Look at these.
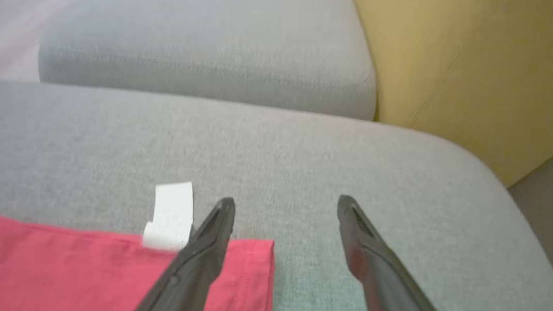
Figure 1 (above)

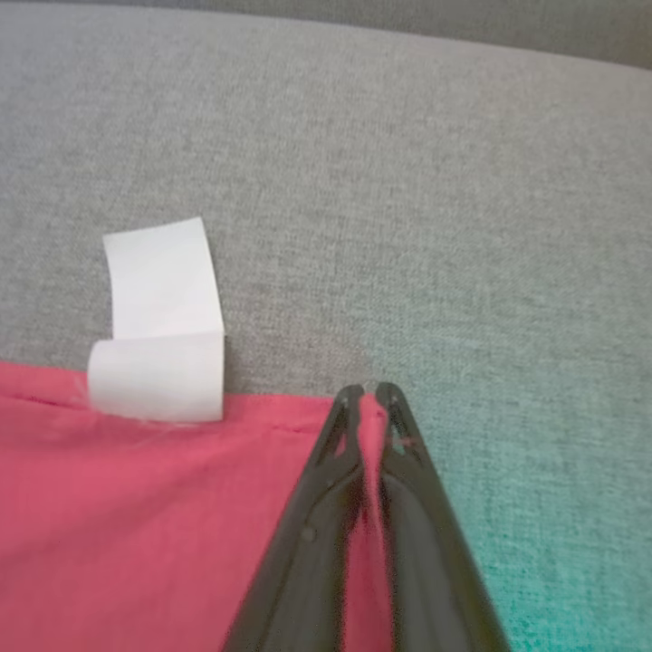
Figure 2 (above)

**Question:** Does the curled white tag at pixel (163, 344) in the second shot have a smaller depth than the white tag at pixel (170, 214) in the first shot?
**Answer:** Yes.

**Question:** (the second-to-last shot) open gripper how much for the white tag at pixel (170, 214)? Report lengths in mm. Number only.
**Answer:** 28

